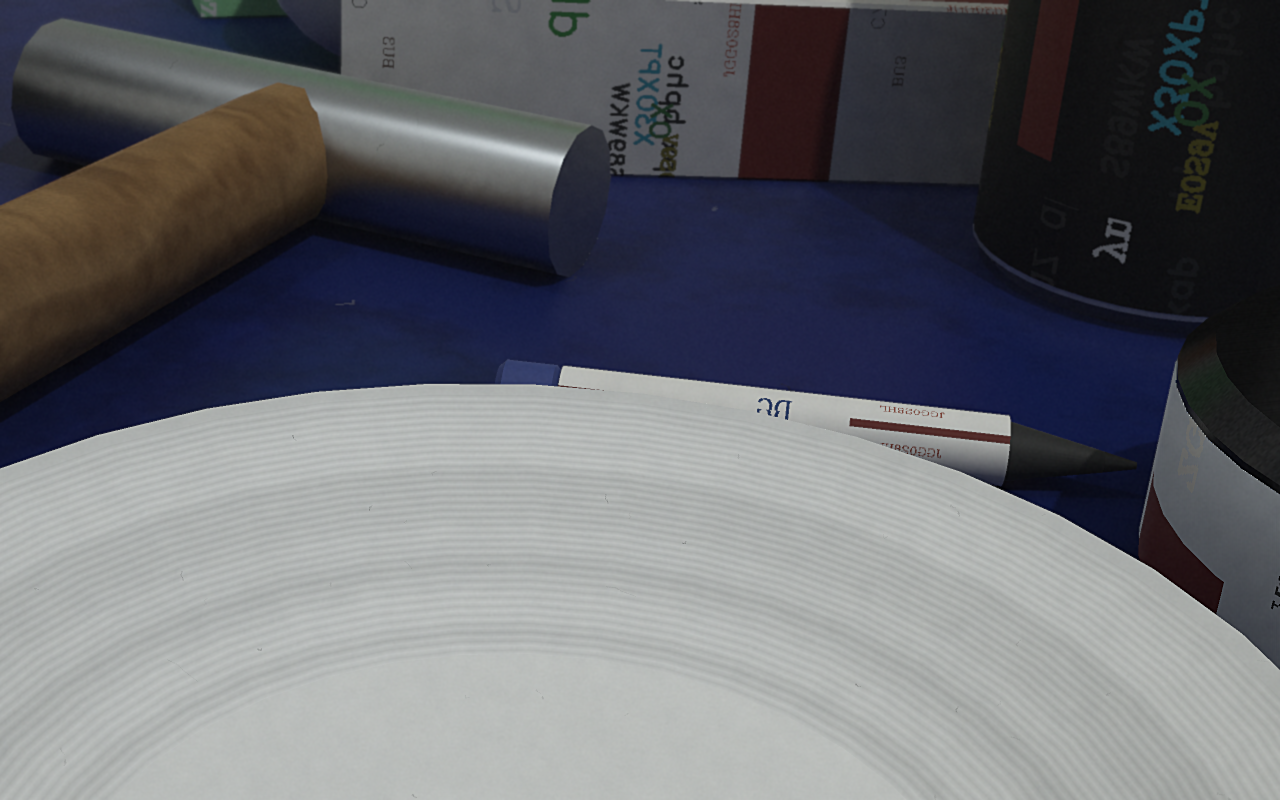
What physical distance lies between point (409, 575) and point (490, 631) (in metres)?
0.012

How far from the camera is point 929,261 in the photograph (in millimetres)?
356

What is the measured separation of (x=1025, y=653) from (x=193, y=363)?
14.3 centimetres

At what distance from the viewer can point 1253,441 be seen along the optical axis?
22.3 cm

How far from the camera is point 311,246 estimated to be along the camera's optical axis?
0.341 meters

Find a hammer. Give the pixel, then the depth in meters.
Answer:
(253, 179), 0.315 meters

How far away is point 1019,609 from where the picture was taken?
8.56 inches

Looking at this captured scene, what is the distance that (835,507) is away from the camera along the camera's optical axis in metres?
0.233

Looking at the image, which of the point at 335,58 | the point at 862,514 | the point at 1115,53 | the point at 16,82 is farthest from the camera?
the point at 335,58

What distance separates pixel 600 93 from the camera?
376mm

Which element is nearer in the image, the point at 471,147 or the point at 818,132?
the point at 471,147

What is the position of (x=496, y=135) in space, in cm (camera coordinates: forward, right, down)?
(32.7, -2.4, -4.5)

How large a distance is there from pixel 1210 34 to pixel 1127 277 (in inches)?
1.72

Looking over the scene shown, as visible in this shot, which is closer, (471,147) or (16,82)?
(471,147)

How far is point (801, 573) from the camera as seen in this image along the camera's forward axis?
0.750 ft

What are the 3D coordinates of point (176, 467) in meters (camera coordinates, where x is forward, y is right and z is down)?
(0.227, -0.055, 0.008)

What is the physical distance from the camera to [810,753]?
211mm

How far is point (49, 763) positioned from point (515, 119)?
0.539 ft
